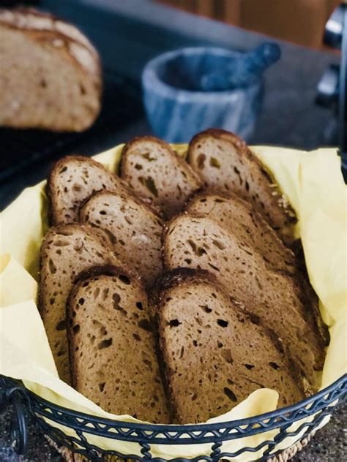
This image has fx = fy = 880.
How far into the scene is the spot at pixel [197, 370], counting from the camera? No need to be exact.

It's roughly 56 cm from the lens.

How distant is the pestle at pixel [240, 69] from the bread slice at pixel [247, 283]? No need to be exact.

Just about 28 cm.

Compute the depth of the pestle in camera coordinates. No need to be exact.

About 82 cm from the camera.

distance from camera to the bread slice at pixel [247, 283]? No need to be exact.

Roughly 60 cm from the viewpoint.

what depth is the spot at pixel [293, 245] at
No need to be exact.

Close to 64 cm.

